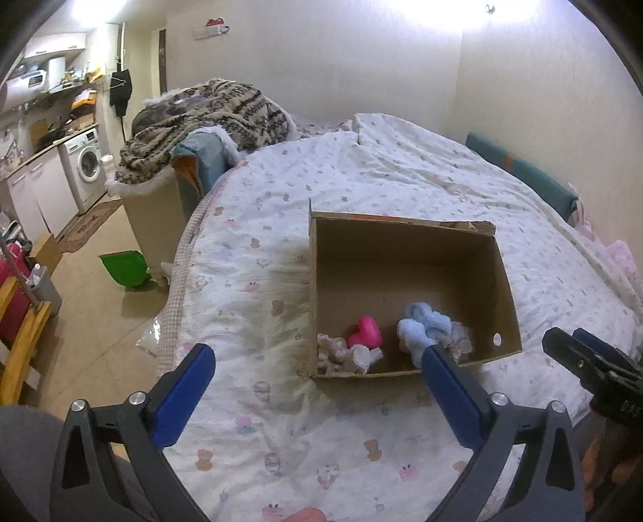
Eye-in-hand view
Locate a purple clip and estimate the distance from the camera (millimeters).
I can't see the purple clip here.
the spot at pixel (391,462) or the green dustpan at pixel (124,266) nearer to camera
Depth-wise, of the spot at pixel (391,462) and the green dustpan at pixel (124,266), the nearer is the spot at pixel (391,462).
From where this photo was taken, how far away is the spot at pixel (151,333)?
From the viewpoint of this photo, the spot at pixel (151,333) is 810 millimetres away.
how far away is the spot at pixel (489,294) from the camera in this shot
The camera sees the spot at pixel (489,294) at a depth of 317 millimetres.
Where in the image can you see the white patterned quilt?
(361,180)
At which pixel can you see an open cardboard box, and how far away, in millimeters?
(508,289), 275 millimetres
